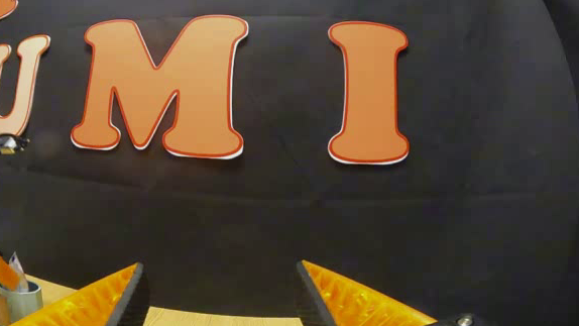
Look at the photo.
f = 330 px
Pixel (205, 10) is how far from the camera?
It's 54.2 centimetres away.

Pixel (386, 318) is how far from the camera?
It's 10.1 centimetres away.

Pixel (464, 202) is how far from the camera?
It's 54.1 centimetres away.

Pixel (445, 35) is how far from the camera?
It's 53.3 centimetres away.

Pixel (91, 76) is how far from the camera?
It's 53.7 centimetres away.

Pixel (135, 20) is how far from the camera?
It's 54.0 centimetres away.

